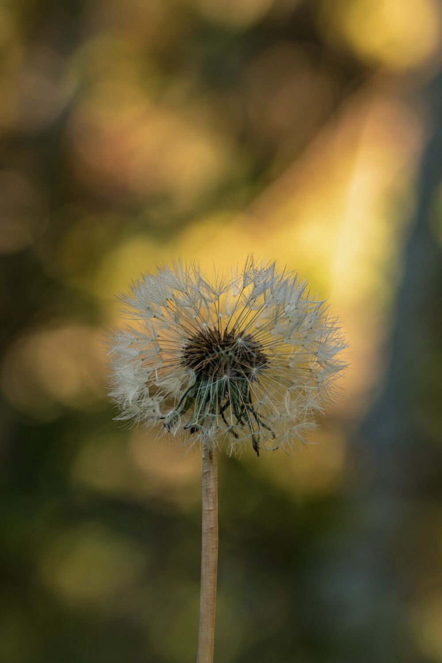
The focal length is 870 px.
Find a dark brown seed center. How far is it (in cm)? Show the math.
Location: (223, 355)
Edges: (182, 351), (267, 359)
Apparent size = sqrt((267 - 182)^2 + (359 - 351)^2) = 85 px
Actual size ≈ 1.4 cm
Depth = focal length * actual size / apparent size = 870 * 1.4 / 85 = 14.3 cm
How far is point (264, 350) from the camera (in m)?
0.15
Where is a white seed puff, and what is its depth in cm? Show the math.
Location: (226, 356)
Edges: (111, 346), (343, 366)
Apparent size = sqrt((343 - 111)^2 + (366 - 346)^2) = 233 px
Actual size ≈ 4.1 cm
Depth = focal length * actual size / apparent size = 870 * 4.1 / 233 = 15.3 cm
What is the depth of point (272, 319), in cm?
15.2
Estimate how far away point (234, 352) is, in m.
0.15
